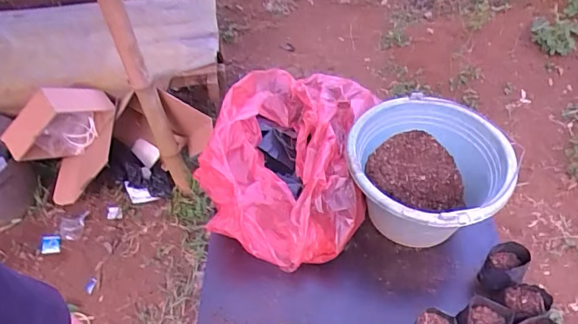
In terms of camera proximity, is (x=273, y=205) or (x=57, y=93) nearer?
(x=273, y=205)

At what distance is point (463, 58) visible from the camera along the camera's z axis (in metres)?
2.302

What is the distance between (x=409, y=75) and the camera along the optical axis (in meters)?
2.300

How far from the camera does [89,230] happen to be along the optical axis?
64.14 inches

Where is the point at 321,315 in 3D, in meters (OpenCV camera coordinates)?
(0.051, 0.238, 0.726)

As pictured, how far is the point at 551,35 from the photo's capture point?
251.9 centimetres

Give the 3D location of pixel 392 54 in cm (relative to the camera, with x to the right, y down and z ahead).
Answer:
(50.4, -52.3, 227.6)

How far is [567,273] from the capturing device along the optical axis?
1585 mm

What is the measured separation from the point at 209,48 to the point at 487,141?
1086 millimetres

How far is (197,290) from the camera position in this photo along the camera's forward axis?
150.5 centimetres

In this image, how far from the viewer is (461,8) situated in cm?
247.5

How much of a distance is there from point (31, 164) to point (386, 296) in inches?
55.50

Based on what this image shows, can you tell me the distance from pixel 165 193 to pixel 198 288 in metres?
0.371

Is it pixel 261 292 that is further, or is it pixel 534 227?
pixel 534 227

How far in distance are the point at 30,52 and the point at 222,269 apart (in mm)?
1265

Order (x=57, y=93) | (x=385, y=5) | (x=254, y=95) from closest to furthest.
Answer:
(x=254, y=95) → (x=57, y=93) → (x=385, y=5)

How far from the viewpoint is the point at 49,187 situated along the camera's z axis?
1.715 metres

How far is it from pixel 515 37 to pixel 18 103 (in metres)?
2.423

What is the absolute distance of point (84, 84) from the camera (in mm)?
1541

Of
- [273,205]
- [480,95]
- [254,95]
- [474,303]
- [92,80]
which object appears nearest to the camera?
[474,303]

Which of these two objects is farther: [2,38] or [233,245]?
[2,38]

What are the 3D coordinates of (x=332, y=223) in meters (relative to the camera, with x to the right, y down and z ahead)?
(0.067, 0.094, 0.714)

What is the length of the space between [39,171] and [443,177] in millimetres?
1461
